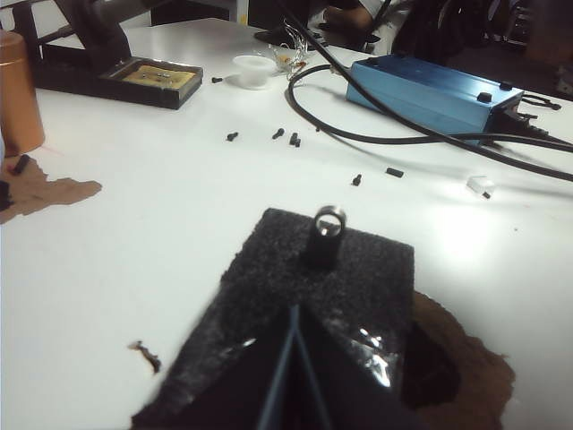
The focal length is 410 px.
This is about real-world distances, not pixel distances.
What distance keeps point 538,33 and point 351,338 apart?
4.121 meters

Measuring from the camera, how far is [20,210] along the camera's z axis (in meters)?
0.218

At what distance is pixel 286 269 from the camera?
0.511 ft

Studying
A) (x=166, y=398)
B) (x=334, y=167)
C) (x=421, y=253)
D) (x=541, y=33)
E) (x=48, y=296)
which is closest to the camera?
(x=166, y=398)

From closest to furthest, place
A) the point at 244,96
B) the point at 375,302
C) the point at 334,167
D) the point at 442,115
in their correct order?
the point at 375,302 < the point at 334,167 < the point at 442,115 < the point at 244,96

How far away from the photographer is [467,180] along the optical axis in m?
0.302

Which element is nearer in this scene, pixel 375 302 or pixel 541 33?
pixel 375 302

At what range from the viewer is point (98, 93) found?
1.129ft

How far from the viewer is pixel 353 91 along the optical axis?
409 millimetres

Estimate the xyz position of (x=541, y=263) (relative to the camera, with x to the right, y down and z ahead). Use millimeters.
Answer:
(139, 27, 230)

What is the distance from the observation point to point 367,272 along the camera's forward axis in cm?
15.9

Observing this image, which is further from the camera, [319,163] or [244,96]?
[244,96]

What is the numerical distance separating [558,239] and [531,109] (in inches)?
10.96

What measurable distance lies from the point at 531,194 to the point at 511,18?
3962 millimetres

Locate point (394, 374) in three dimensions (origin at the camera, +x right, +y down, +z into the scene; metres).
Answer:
(0.031, 0.048, 0.124)

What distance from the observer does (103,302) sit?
176mm

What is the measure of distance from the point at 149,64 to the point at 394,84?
23.3cm

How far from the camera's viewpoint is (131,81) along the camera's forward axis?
0.349m

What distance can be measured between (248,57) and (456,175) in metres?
0.247

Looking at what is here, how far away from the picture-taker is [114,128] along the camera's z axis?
1.004 feet

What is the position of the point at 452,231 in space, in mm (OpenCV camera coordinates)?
(96, 9, 246)

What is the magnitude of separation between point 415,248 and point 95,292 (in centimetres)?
16.4

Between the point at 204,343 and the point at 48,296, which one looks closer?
the point at 204,343
